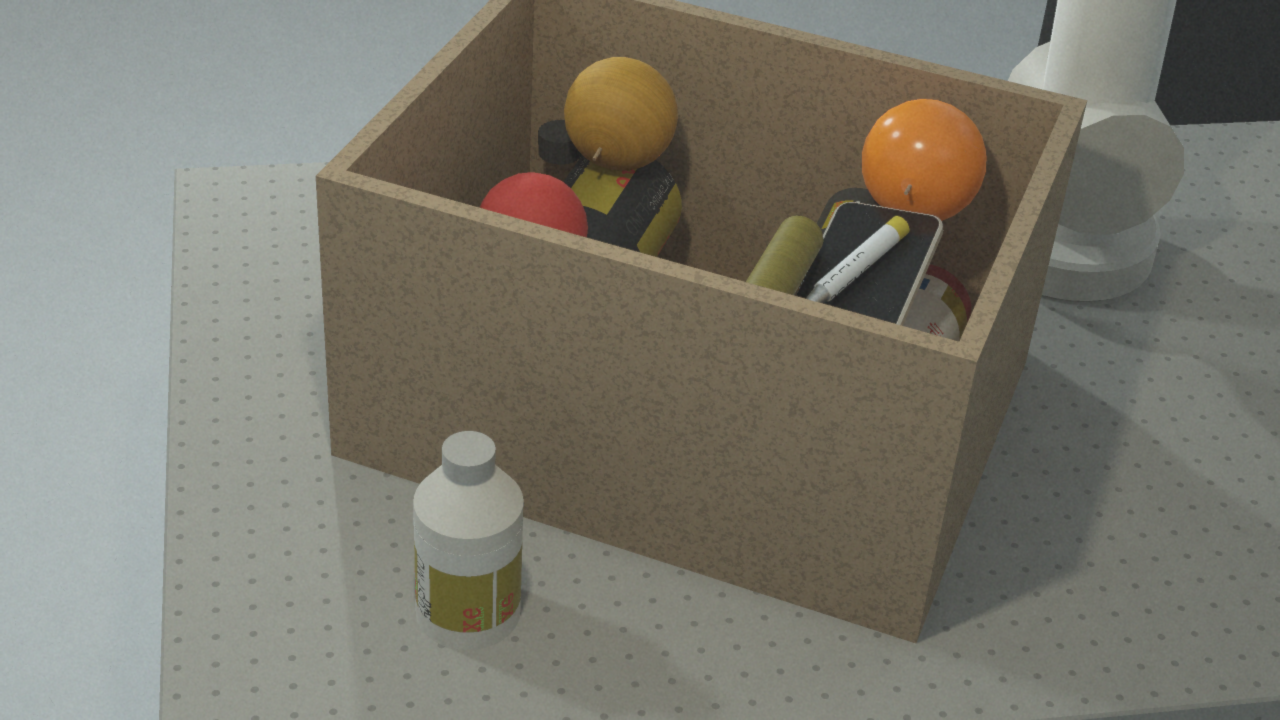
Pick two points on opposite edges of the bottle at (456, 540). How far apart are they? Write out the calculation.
True size ≈ 6.1 cm
Edge pixels: (414, 540), (521, 540)
Size in the image = 521 - 414 = 107 px
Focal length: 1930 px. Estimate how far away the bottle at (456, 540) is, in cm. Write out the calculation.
Distance from the camera = focal length · true size / size in the image = 1930 · 6.1 / 107 = 110.0 cm
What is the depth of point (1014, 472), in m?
1.30
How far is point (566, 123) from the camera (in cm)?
129.4
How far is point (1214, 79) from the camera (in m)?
2.51
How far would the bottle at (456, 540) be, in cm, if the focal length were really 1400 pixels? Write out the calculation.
Distance from the camera = focal length · true size / size in the image = 1400 · 6.1 / 107 = 79.8 cm
